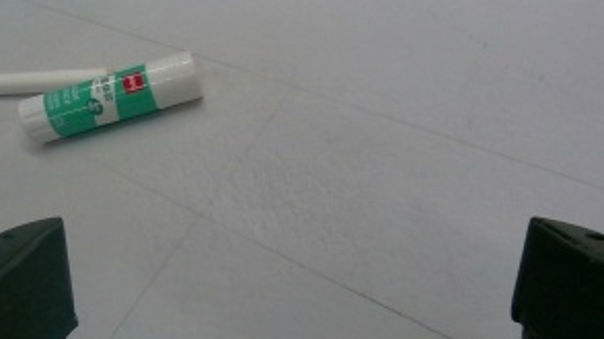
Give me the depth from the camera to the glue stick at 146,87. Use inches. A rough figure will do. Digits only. 9
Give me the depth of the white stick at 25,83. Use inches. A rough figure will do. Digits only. 11
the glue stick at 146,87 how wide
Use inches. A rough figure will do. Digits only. 1
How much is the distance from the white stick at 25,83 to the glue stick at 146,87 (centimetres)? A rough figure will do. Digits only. 9
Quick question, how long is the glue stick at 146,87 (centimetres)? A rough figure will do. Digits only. 9
